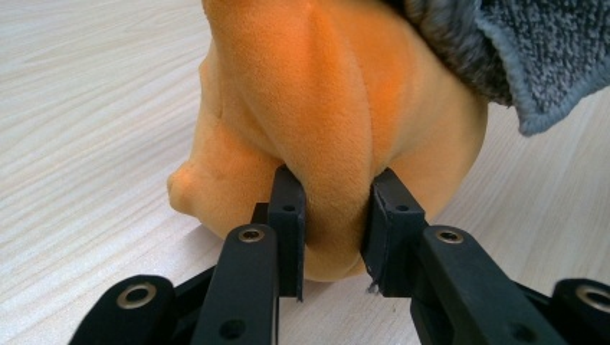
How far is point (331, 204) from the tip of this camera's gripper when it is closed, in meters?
0.032

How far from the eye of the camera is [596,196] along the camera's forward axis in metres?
0.208

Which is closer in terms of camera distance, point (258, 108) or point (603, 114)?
point (258, 108)

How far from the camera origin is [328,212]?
0.270 ft

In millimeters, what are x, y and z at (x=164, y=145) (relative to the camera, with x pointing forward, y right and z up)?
(188, -84, 16)

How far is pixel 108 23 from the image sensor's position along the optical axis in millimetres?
260

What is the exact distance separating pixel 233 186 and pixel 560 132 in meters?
0.275

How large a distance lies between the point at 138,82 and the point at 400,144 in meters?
0.204

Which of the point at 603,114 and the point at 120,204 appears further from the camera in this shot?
the point at 603,114

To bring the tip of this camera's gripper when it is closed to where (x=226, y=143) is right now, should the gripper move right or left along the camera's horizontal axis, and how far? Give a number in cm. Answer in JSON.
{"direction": "left", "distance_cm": 3.4}

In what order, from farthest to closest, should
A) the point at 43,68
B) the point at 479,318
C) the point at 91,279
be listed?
the point at 43,68
the point at 91,279
the point at 479,318

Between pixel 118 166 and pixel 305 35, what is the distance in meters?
0.151

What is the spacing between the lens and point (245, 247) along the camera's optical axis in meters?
0.063

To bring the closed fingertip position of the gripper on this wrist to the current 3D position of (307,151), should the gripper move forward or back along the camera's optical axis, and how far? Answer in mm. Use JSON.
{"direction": "back", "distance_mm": 35}

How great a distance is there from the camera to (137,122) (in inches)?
7.73

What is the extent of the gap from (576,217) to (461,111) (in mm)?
164

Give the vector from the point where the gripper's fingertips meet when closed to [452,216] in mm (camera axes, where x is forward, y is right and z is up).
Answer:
(71, 77, -20)

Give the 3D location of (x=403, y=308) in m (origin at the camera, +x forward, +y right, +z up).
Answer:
(0.146, 0.047, -0.064)

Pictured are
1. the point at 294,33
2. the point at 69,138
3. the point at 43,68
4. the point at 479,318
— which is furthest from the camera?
the point at 43,68

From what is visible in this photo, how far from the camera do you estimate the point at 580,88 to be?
3.84 inches

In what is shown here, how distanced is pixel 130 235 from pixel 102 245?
0.012 metres

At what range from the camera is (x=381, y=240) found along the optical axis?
0.075 m

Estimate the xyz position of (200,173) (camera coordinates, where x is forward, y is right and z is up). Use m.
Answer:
(0.104, -0.034, 0.000)

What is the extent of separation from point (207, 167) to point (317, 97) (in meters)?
0.047

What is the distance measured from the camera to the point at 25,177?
16.3cm

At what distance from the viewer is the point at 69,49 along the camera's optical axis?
0.763 feet

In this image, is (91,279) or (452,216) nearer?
(91,279)
